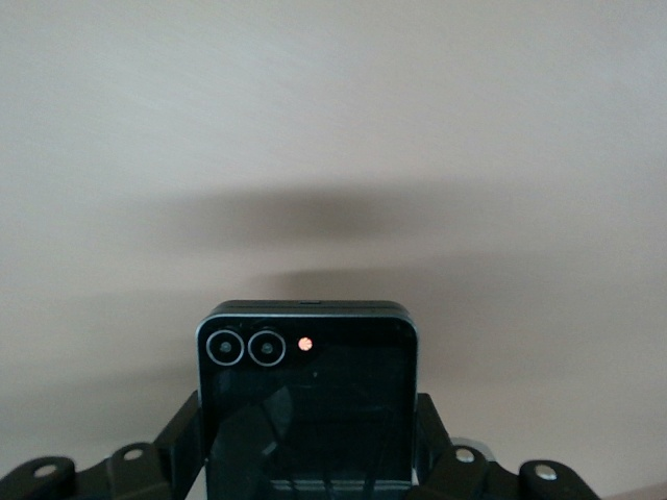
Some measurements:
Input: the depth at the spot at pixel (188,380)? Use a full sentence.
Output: The camera is separated from the spot at pixel (188,380) by 9.0 in.
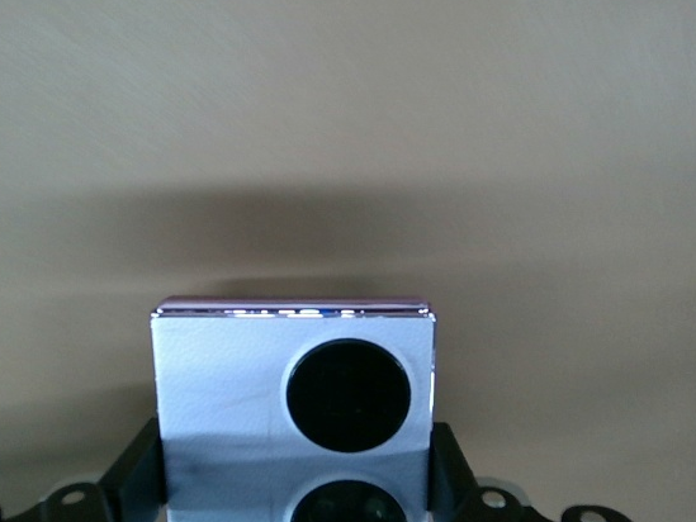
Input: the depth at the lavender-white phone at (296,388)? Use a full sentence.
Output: The camera is separated from the lavender-white phone at (296,388) by 4.9 in.
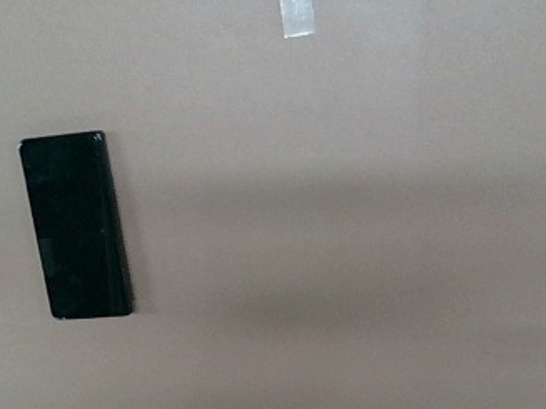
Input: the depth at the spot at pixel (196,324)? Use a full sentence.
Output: The camera is separated from the spot at pixel (196,324) by 21.9 in.
